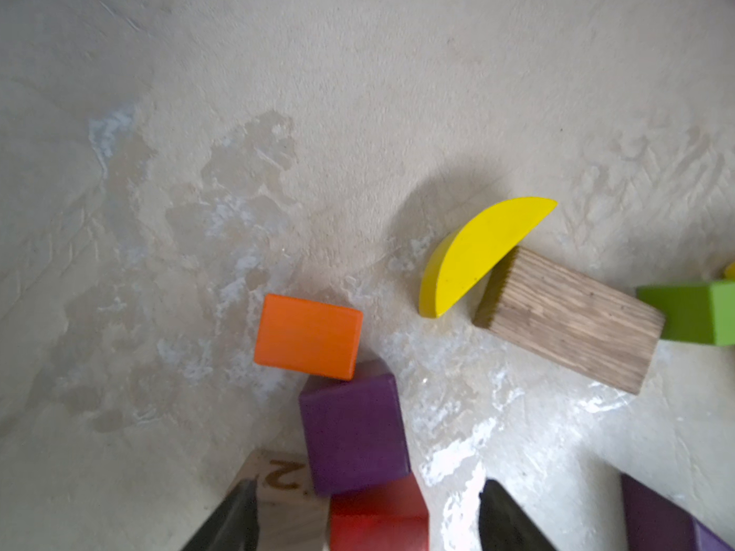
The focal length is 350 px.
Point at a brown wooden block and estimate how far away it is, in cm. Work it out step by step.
Location: (571, 320)
Endpoints: (550, 360), (589, 276)
Apparent size = sqrt((589 - 550)^2 + (360 - 276)^2) = 93 px
True size: about 2.9 cm
Depth = focal length * true size / apparent size = 350 * 2.9 / 93 = 10.9 cm
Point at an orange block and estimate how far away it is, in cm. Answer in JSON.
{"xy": [308, 337], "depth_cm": 9.8}
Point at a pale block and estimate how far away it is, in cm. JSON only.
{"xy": [283, 513], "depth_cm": 9.6}
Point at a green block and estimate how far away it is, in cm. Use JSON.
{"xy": [722, 311], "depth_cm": 10.9}
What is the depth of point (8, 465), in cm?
11.9
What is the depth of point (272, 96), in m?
0.12
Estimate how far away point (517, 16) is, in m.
0.13
